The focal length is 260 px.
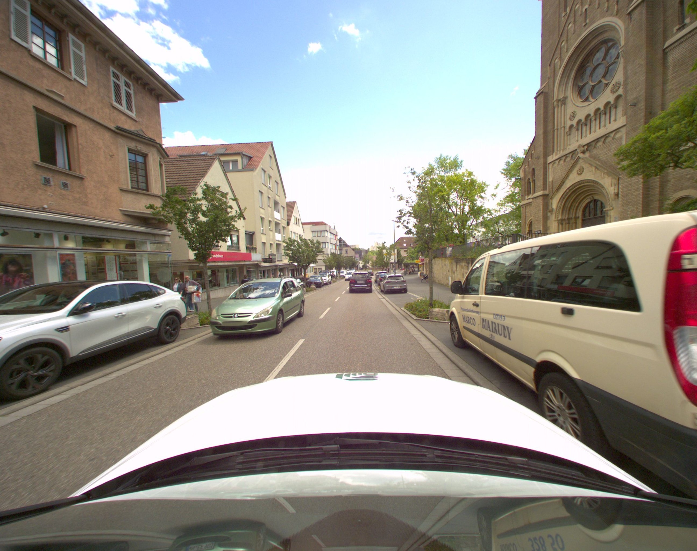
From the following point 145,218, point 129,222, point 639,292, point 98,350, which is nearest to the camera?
point 639,292

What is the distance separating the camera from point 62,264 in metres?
8.17

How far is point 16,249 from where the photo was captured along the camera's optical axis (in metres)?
7.02

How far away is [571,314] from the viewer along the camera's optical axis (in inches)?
78.9

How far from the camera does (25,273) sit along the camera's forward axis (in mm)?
7622

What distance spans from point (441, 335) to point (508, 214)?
1697 inches

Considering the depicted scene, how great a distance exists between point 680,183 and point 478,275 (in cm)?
1598

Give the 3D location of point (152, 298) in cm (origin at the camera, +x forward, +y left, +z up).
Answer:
(595, 458, -55)

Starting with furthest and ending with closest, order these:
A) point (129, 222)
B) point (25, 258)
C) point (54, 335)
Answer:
point (129, 222)
point (25, 258)
point (54, 335)

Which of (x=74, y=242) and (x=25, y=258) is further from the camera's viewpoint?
(x=74, y=242)

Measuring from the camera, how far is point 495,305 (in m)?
3.33

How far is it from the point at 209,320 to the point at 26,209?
18.3 ft

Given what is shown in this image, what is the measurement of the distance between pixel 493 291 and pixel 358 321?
542cm

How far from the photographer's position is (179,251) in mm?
16275

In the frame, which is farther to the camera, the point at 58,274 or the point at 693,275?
the point at 58,274

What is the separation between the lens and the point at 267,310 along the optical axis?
7.16 metres

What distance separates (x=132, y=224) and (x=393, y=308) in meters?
11.3

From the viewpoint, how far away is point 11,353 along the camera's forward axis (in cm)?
342

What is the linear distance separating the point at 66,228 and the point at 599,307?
1267 cm

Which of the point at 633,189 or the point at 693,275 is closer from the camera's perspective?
the point at 693,275

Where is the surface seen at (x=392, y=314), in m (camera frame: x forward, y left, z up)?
(9.74, -1.47, -1.49)

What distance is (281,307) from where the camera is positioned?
7.37 meters

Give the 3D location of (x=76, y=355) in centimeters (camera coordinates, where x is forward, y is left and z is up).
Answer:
(423, 449, -131)
